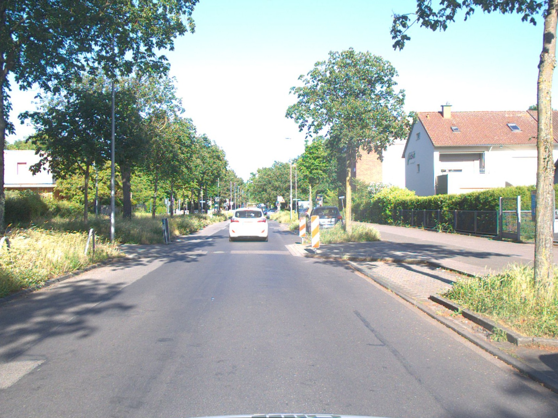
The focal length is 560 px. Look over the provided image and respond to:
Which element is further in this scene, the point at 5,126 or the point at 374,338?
the point at 5,126

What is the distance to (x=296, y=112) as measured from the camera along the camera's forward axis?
2510 cm

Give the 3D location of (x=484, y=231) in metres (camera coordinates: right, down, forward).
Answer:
(8.82, 0.90, 24.34)

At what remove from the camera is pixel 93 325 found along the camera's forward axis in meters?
7.41

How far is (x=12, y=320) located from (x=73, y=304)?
4.04 ft

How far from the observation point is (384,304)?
30.0ft

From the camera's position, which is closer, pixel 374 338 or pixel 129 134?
pixel 374 338

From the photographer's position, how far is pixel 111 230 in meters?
24.1

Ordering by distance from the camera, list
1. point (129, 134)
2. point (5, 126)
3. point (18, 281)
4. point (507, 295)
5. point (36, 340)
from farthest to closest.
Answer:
point (129, 134)
point (5, 126)
point (18, 281)
point (507, 295)
point (36, 340)

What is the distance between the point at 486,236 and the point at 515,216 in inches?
53.7

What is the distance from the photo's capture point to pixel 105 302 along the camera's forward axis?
364 inches

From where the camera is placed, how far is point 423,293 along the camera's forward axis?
1031cm

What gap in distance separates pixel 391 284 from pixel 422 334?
14.2 ft

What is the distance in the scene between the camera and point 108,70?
56.6 ft

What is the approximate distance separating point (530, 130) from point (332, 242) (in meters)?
30.6

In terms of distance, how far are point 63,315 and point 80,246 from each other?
7.23 metres

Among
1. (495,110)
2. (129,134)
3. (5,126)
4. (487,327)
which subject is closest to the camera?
(487,327)

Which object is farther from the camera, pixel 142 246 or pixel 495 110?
pixel 495 110

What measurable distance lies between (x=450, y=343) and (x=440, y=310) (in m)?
2.03

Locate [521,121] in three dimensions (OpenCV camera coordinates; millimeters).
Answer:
(20503, -7111, 48088)

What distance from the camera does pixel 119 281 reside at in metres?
11.9

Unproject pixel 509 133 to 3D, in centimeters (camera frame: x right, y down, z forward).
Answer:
(1869, -588, 4618)

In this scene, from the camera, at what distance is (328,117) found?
925 inches
